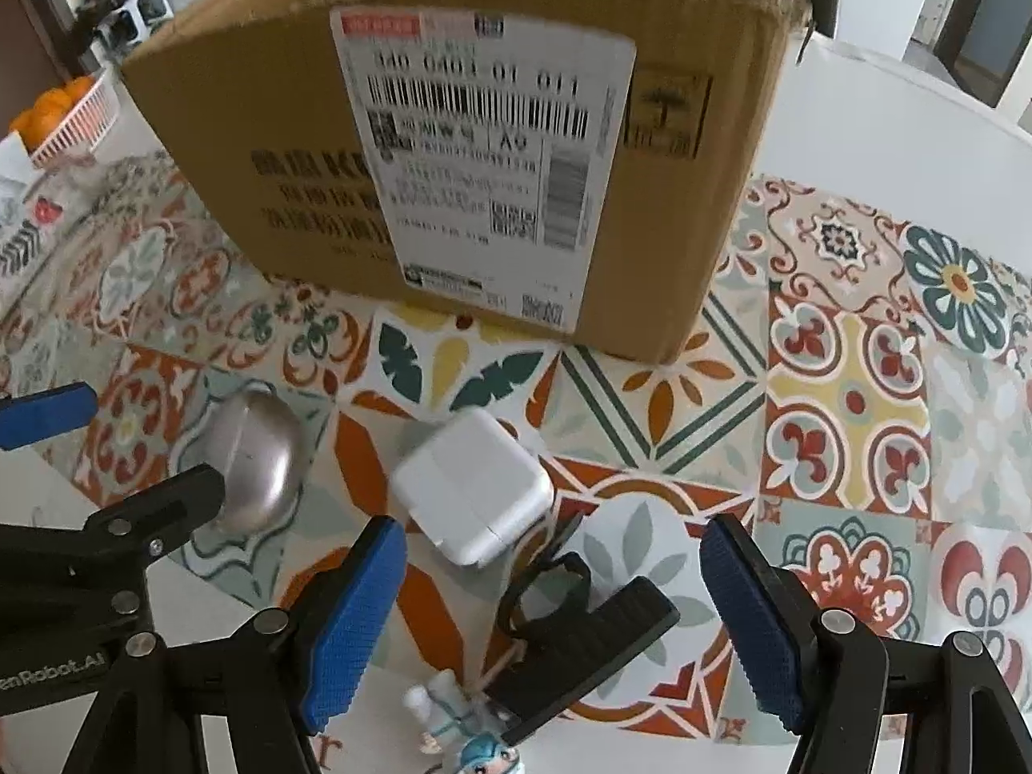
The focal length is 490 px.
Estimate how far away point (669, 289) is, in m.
0.157
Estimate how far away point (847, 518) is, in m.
0.178
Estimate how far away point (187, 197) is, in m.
0.289
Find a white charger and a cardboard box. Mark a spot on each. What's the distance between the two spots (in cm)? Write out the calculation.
White charger: at (472, 486), depth ≈ 16.2 cm
Cardboard box: at (241, 85), depth ≈ 10.8 cm
Gap in the image plane ≈ 14.5 cm
Depth gap = 16.2 - 10.8 = 5.4 cm
Total distance = √(gap in the image plane² + depth gap²) = √(14.5² + 5.4²) = 15.5 cm
